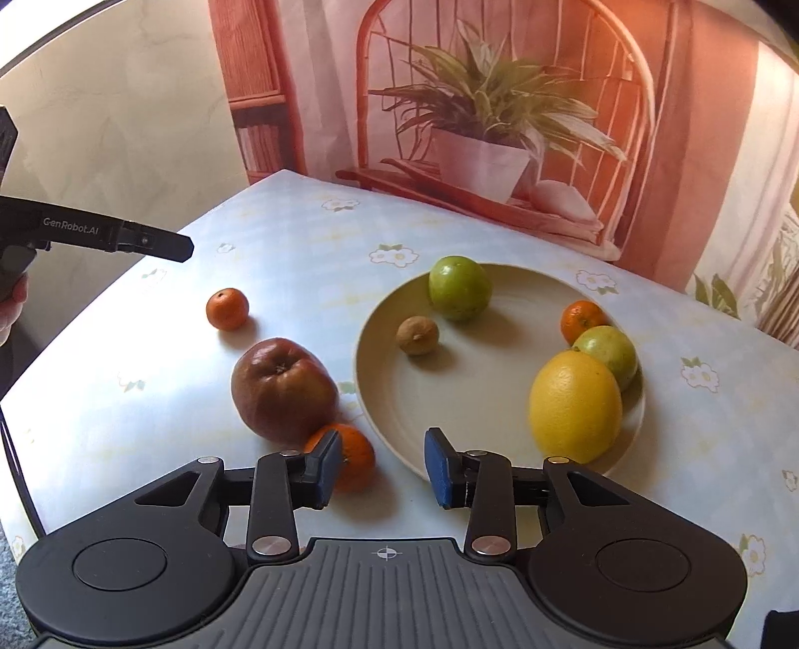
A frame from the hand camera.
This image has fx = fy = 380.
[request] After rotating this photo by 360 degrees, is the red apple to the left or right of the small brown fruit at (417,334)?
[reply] Left
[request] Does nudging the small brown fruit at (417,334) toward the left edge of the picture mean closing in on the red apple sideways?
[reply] Yes
